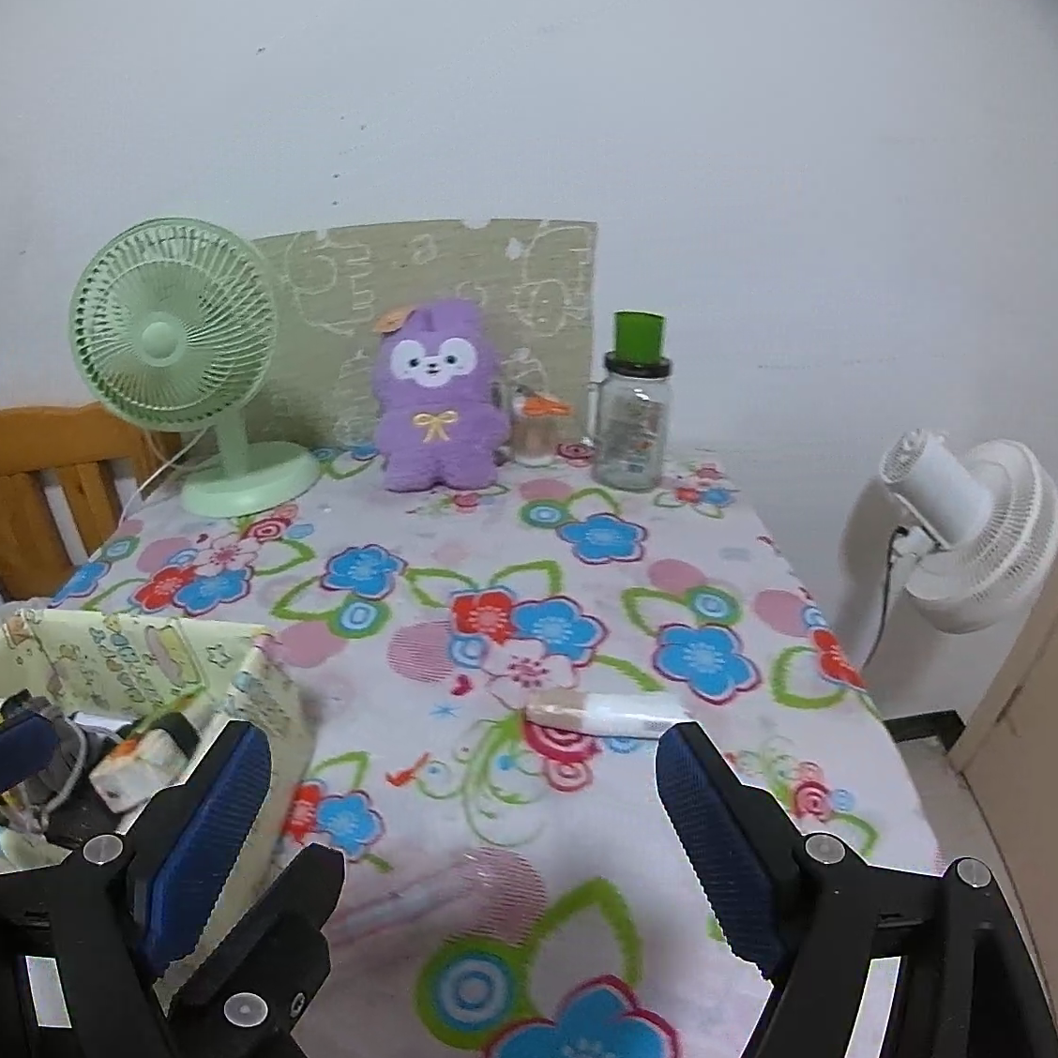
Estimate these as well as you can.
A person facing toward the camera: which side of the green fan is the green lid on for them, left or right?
Left.
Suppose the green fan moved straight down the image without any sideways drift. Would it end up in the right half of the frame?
No.
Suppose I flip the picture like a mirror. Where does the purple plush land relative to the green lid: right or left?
Right.
